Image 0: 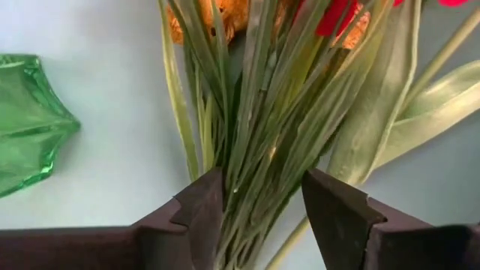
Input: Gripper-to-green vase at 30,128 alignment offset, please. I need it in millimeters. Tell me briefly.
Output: Translate 106 millimetres left and 21 millimetres up.
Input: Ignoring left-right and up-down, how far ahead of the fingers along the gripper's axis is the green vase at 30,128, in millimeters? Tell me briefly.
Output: Around 5 millimetres to go.
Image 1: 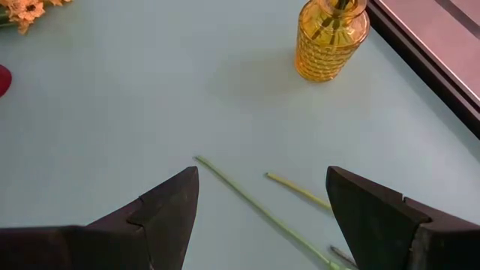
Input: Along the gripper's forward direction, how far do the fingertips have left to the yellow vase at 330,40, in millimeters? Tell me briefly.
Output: Roughly 163 millimetres ahead of the tips.
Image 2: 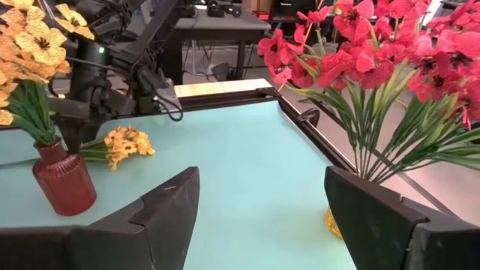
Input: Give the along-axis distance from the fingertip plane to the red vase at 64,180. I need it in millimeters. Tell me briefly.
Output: 197 millimetres in the pointing direction.
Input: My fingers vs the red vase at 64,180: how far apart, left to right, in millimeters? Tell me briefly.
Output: My estimate is 262 millimetres left.
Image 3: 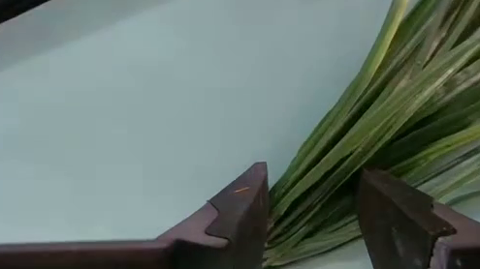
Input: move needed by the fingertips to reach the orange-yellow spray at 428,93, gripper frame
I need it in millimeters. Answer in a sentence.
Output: The orange-yellow spray at 428,93 is 34 millimetres right, 29 millimetres up and 1 millimetre forward.
